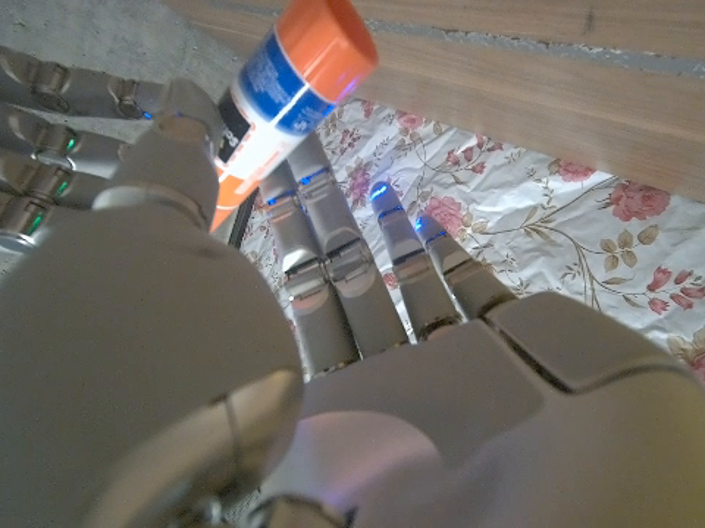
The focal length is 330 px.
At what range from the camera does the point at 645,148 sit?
0.30 meters

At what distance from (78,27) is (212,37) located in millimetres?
220

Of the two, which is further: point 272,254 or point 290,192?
point 272,254

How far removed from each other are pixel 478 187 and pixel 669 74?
1.032ft

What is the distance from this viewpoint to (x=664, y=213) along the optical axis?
1.228 ft

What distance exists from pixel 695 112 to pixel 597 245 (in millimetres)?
219

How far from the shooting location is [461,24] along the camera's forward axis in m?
0.26

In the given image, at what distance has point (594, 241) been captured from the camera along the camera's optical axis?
41.4 cm

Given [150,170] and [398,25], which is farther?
[398,25]

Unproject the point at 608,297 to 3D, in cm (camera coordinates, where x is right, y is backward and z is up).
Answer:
(32.8, -39.3, -3.9)

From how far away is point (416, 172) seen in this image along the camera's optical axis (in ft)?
1.92

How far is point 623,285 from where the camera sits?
386mm

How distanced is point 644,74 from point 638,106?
4.8cm

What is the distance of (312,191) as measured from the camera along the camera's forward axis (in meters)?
0.13

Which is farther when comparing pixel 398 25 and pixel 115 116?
pixel 398 25

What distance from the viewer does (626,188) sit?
1.322ft

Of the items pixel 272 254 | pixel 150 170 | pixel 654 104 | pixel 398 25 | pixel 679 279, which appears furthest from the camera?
pixel 272 254

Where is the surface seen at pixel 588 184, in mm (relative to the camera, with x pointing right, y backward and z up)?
(326, -430, 101)

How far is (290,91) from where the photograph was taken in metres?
0.10

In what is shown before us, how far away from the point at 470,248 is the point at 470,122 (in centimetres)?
17.7

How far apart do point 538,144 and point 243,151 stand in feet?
1.47

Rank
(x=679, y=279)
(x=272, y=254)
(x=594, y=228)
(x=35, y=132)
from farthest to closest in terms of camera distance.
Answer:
(x=272, y=254) → (x=594, y=228) → (x=679, y=279) → (x=35, y=132)

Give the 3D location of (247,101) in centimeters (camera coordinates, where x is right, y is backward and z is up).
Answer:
(-3.1, -10.4, 4.5)
